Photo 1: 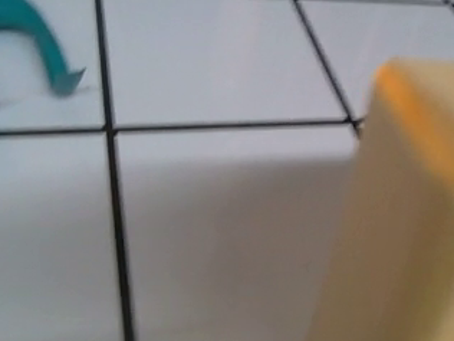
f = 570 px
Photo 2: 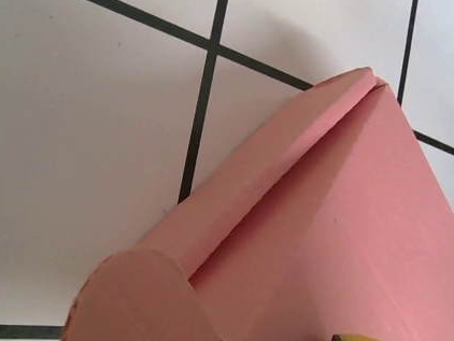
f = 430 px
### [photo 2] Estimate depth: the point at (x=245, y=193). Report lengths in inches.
The depth is 4.1 inches.

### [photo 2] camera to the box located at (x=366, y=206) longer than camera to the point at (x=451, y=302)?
No

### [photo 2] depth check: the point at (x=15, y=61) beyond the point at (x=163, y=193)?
No

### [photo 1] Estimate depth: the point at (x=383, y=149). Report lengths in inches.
About 3.5 inches from the camera.

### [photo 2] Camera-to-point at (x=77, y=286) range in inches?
Maybe 5.0 inches.

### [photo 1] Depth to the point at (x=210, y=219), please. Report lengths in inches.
7.8 inches.

